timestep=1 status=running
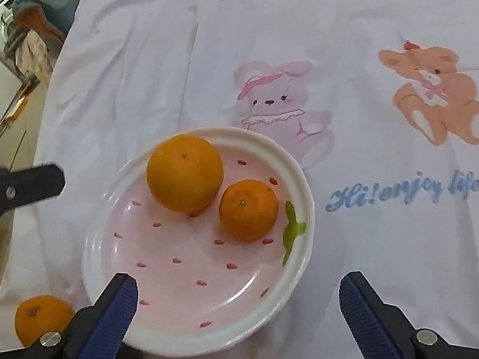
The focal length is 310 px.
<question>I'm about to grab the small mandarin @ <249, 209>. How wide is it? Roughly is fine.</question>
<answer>4 centimetres or so.</answer>
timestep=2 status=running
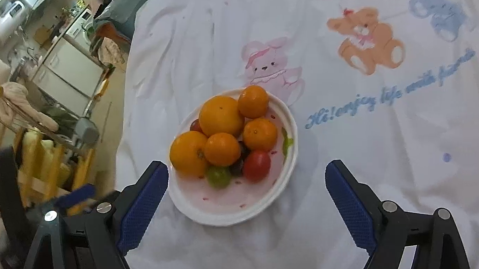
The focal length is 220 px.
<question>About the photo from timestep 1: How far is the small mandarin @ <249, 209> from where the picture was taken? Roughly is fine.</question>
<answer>That's 22 centimetres.</answer>
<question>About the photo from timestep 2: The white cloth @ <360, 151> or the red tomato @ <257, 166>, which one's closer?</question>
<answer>The white cloth is closer to the camera.</answer>
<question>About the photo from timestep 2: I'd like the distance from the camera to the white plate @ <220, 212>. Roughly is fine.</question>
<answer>Looks like 23 centimetres.</answer>
